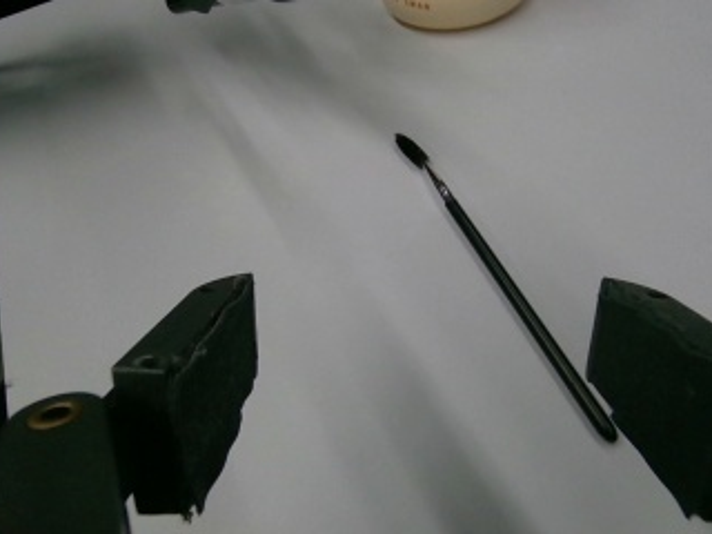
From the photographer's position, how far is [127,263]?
23.8 cm

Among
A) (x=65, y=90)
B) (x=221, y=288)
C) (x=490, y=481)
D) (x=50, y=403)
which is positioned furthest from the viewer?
(x=65, y=90)

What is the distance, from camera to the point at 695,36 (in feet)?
0.849

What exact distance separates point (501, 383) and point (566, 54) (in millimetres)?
206

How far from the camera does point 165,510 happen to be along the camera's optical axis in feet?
0.231

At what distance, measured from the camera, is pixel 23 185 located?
0.293 m

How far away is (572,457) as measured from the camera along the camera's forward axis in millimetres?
147

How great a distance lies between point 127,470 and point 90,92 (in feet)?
1.155

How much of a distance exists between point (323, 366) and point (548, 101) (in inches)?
7.12

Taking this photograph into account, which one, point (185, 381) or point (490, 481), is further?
point (490, 481)

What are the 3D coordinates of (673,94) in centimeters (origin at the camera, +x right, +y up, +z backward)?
(15.9, 8.6, -23.4)

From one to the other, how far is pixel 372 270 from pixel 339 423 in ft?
0.217

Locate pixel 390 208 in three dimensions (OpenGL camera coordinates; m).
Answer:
(0.016, 0.027, -0.226)

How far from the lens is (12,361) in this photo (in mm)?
215

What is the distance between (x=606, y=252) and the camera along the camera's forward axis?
188 mm

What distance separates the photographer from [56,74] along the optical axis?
0.372 m

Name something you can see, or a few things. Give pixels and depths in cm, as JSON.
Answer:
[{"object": "thin brush", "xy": [506, 283], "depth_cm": 18.6}]

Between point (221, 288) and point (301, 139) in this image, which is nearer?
point (221, 288)
